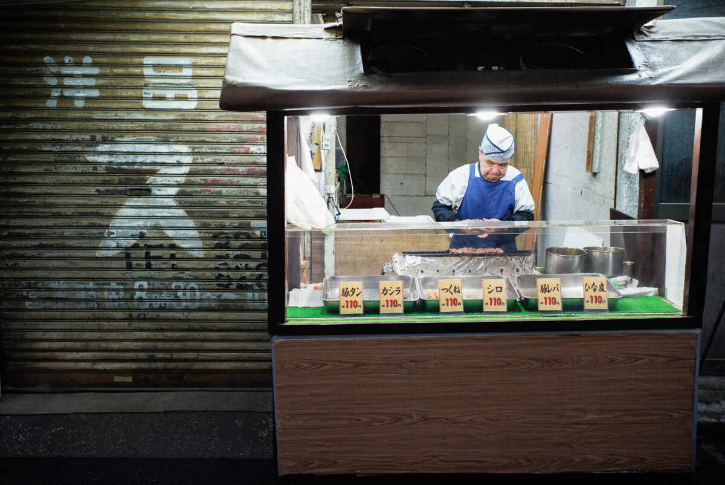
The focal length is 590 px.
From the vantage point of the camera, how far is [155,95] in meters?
5.12

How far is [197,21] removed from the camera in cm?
507

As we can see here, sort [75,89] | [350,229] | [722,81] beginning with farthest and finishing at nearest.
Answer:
1. [75,89]
2. [350,229]
3. [722,81]

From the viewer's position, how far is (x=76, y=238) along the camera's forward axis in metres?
5.28

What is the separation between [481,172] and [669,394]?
2779 mm

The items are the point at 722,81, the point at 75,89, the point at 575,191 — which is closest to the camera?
the point at 722,81

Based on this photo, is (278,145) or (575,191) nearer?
(278,145)

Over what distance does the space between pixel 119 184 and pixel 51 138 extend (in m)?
0.70

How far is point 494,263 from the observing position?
12.9ft

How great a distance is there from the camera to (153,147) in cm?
518

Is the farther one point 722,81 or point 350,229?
point 350,229

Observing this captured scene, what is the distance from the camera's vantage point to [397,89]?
309 cm

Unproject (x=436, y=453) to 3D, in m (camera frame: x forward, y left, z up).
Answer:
(3.45, -0.43, -1.23)

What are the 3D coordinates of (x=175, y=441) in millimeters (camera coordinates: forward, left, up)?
(4594, 1448, -1536)

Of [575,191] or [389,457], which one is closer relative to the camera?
[389,457]

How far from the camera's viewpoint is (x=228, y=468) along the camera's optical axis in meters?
4.20

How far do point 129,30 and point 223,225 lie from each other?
1841mm

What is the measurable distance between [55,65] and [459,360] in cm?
421

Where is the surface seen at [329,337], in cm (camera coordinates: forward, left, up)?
(335, 19, -53)

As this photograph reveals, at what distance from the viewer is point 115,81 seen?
5.10 metres

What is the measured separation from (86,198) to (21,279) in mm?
962

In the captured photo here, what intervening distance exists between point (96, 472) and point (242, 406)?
1329 millimetres

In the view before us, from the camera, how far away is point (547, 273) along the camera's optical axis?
384cm
